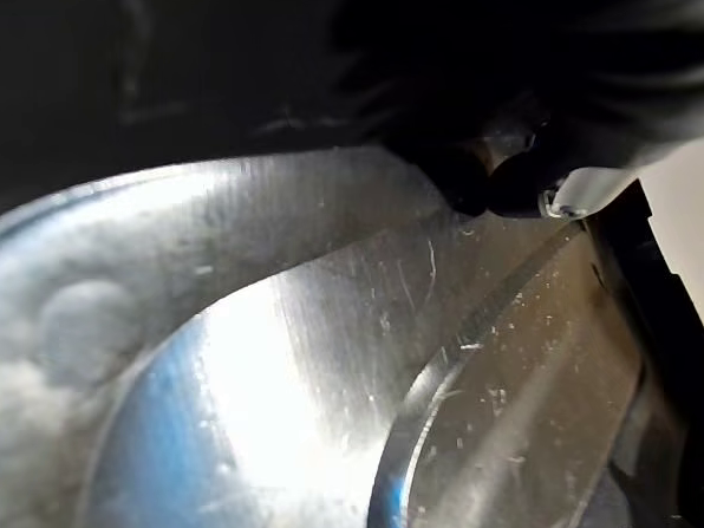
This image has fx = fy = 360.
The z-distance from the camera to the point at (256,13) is 2.6 inches.
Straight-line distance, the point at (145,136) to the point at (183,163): 0.3 inches.
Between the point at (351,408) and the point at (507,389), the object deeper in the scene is the point at (507,389).
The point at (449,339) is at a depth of 4.3 inches.
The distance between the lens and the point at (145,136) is 2.9 inches.
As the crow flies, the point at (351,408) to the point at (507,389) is 2.3 inches.
